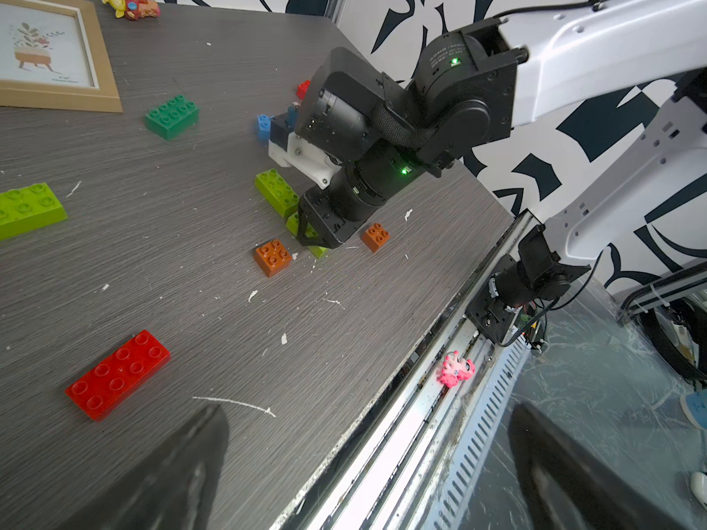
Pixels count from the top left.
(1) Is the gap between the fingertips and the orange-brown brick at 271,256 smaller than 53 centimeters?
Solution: Yes.
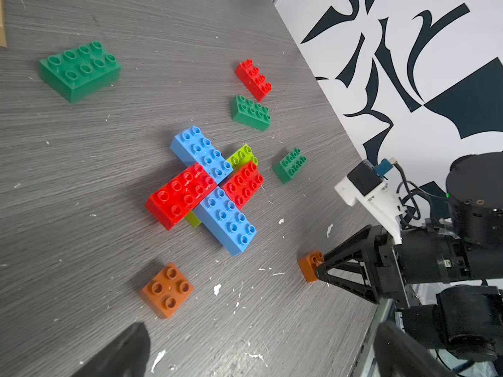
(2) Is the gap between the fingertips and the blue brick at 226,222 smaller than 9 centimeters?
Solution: No.
